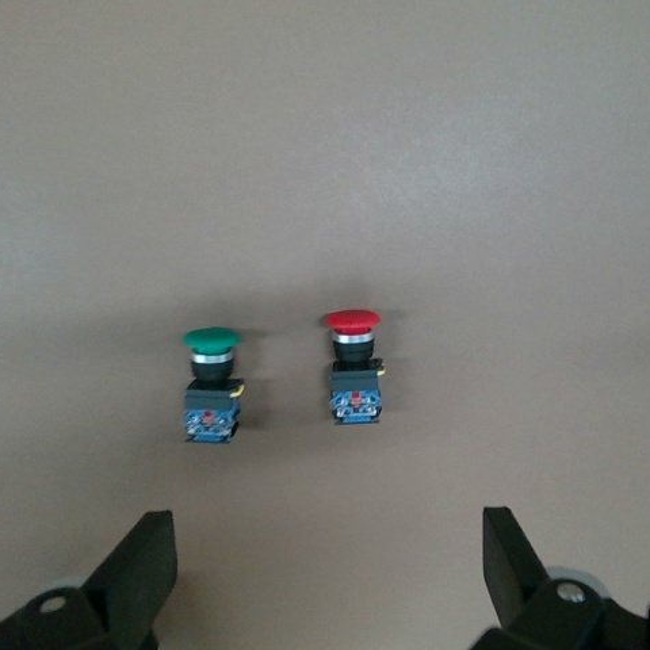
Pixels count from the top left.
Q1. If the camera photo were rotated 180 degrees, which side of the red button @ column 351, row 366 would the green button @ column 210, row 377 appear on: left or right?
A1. Right

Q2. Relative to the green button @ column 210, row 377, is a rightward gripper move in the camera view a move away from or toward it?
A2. Away from

